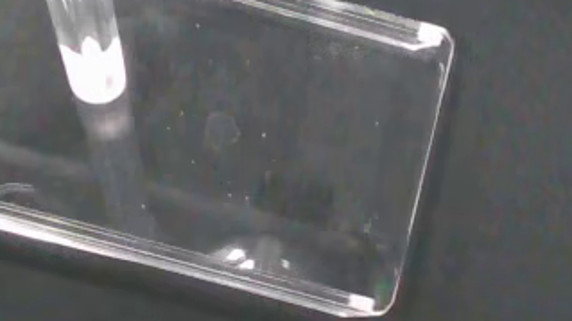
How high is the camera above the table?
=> It's 300 mm up.
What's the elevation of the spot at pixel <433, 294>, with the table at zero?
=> It's 0 mm up.
